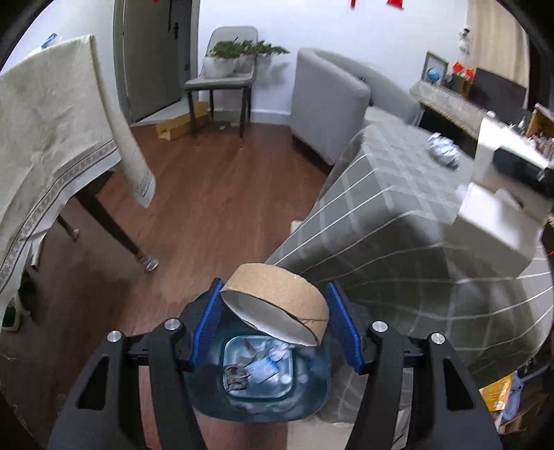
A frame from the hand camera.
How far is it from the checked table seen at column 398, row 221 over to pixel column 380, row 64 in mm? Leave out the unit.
1702
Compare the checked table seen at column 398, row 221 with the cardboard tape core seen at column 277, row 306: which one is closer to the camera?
cardboard tape core
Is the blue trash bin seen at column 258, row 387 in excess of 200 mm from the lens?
yes
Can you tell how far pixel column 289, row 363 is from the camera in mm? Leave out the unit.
490
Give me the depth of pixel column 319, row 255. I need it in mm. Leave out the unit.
240
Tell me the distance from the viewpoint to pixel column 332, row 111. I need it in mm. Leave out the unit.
862
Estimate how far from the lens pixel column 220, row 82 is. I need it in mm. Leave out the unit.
959
